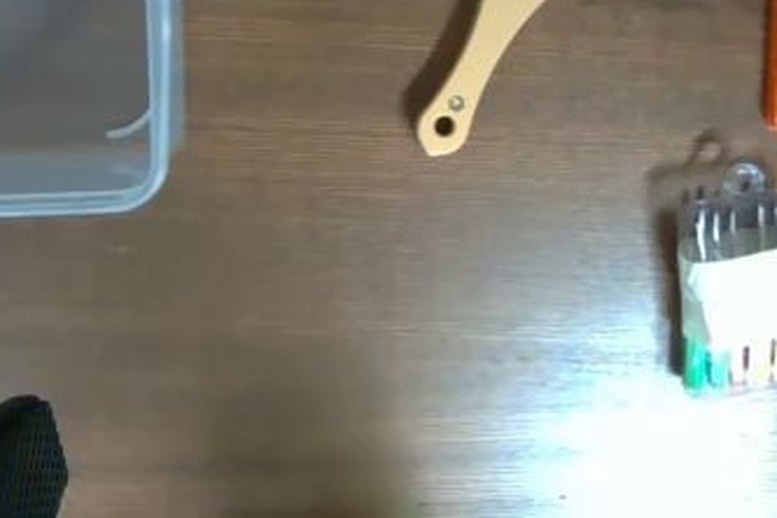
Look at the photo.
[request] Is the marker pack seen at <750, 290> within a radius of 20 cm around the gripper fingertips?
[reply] No.
